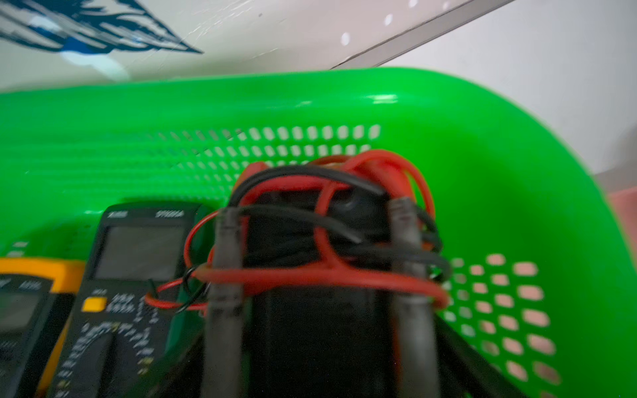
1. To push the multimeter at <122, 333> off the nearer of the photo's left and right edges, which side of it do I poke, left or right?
right
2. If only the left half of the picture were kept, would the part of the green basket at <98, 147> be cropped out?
no
